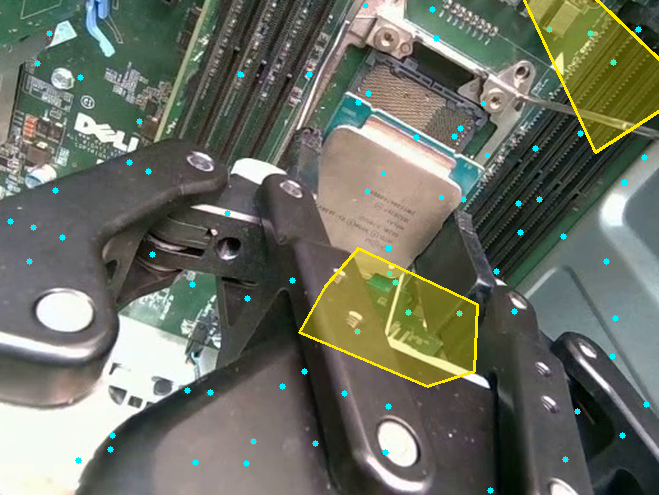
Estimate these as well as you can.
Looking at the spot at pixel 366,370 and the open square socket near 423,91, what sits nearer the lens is the spot at pixel 366,370.
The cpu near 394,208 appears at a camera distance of 146 mm.
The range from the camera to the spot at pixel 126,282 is 99 mm.
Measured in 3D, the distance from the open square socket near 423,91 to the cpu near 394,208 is 61 mm.
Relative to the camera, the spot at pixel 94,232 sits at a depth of 73 mm.
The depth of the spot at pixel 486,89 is 179 mm.
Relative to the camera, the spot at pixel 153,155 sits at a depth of 96 mm.
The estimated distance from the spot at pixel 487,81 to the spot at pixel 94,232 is 149 mm.
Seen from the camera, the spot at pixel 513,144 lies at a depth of 197 mm.
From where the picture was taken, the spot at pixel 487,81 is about 176 mm away.
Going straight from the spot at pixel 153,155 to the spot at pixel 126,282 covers 25 mm.
